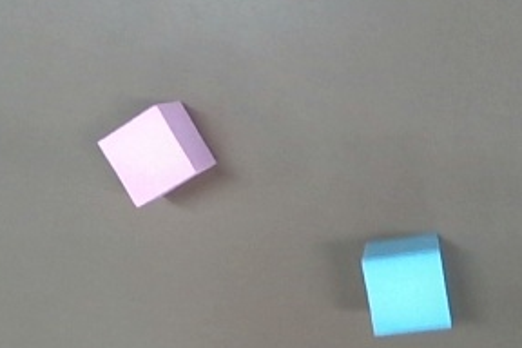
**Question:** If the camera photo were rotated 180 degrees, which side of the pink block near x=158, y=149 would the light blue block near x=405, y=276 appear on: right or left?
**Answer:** Left

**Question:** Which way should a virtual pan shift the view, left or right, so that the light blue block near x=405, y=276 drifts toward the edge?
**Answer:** Left

